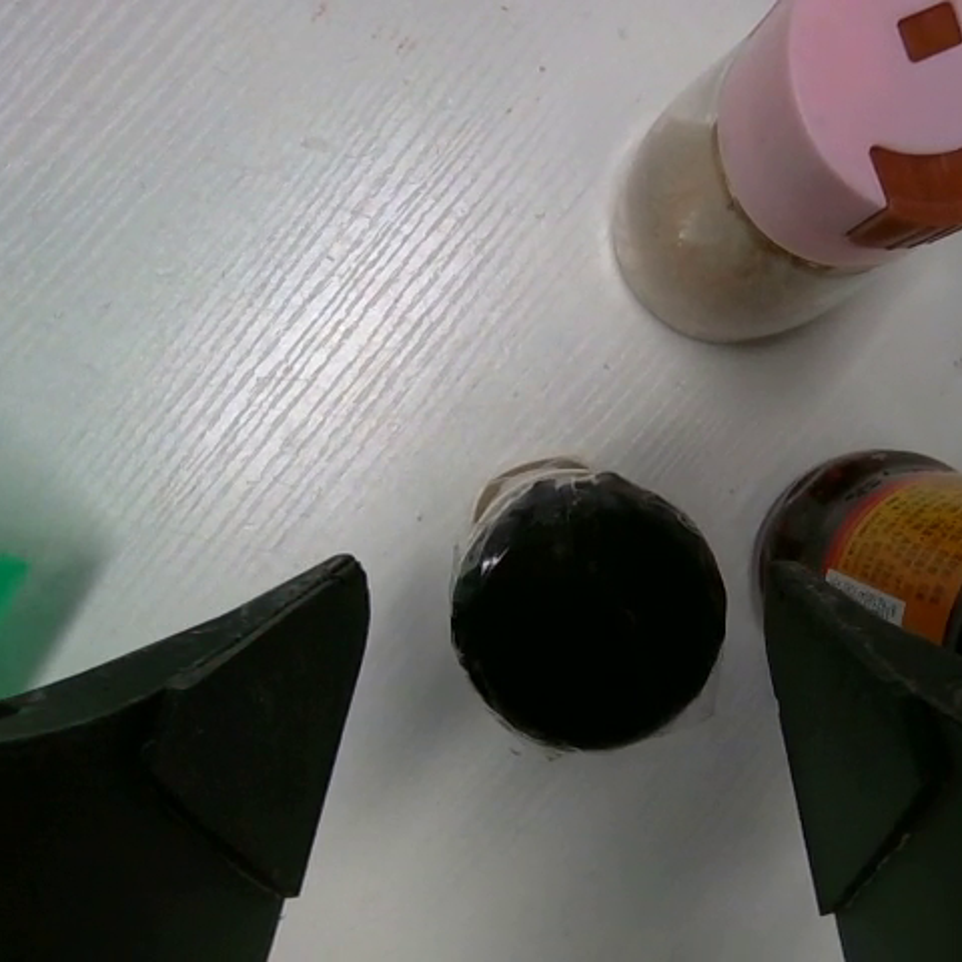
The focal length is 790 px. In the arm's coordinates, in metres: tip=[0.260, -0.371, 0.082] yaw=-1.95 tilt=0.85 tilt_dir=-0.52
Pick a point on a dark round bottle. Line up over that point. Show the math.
Dark round bottle: at (590, 592)
Where the gripper would land: (562, 577)
Offset right in the picture: about 0.000 m
Offset up in the picture: about 0.003 m
Picture right, in the arm's axes = (cos(yaw), sin(yaw)) = (cos(-1.95), sin(-1.95)) = (-0.370, -0.929)
Picture up, in the arm's axes = (-sin(yaw), cos(yaw)) = (0.929, -0.370)
Move = offset right * picture right + offset up * picture up = 0.000 * (-0.370, -0.929) + 0.003 * (0.929, -0.370) = (0.003, -0.001) m
Target = tip + move = (0.260, -0.371) + (0.003, -0.001) = (0.263, -0.372) m
Distance to move = sqrt(0.003^2 + (-0.001)^2) = 0.003 m
Lined up already (within 0.02 m)? 0.003 < 0.02, so yes
